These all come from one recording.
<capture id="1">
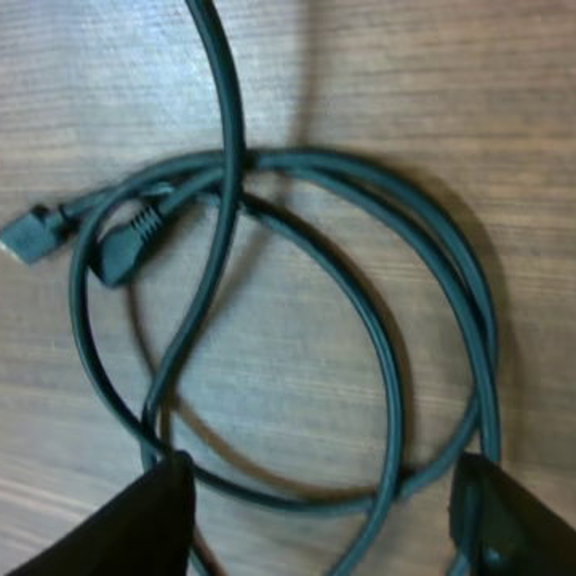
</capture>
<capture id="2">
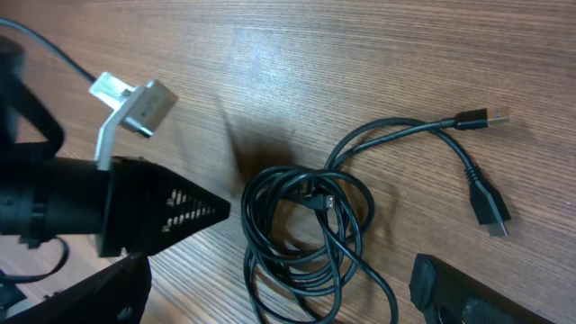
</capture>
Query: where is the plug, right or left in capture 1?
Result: left
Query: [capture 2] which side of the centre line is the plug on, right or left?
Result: right
